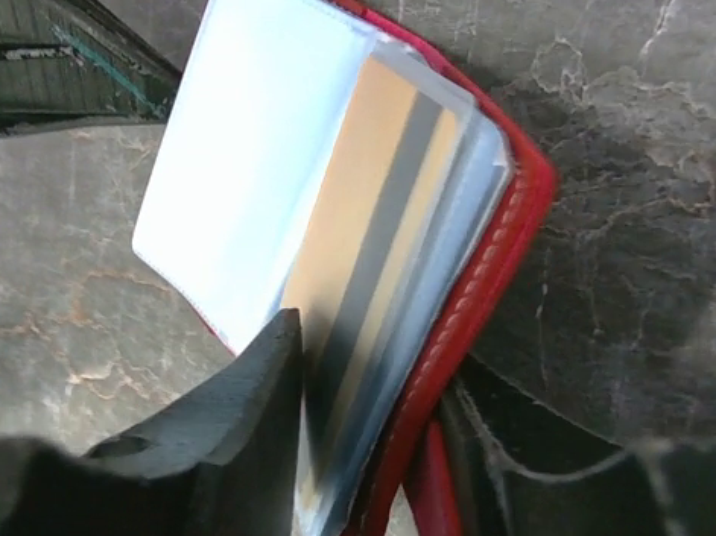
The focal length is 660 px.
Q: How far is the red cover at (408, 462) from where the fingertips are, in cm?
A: About 4.4 cm
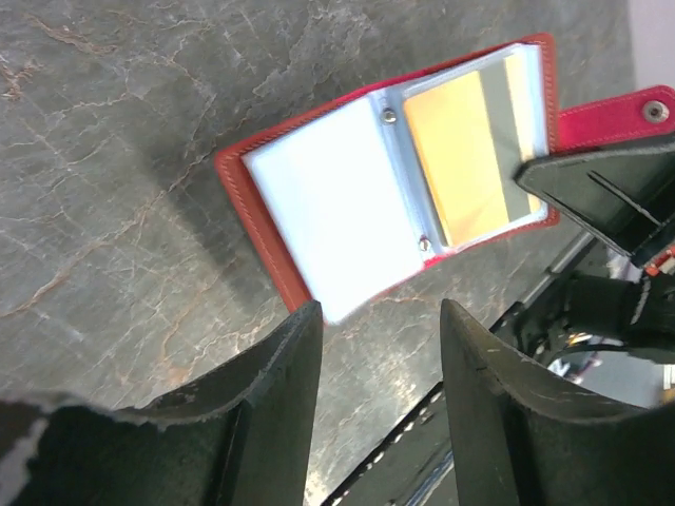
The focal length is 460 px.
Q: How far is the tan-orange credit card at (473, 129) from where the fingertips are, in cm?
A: About 10.4 cm
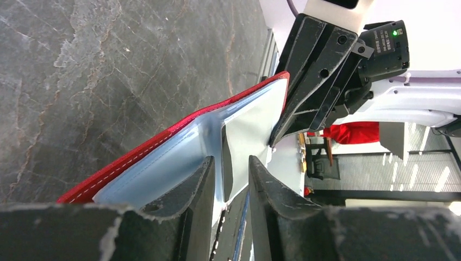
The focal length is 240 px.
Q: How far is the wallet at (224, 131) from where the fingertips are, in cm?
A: About 1.9 cm
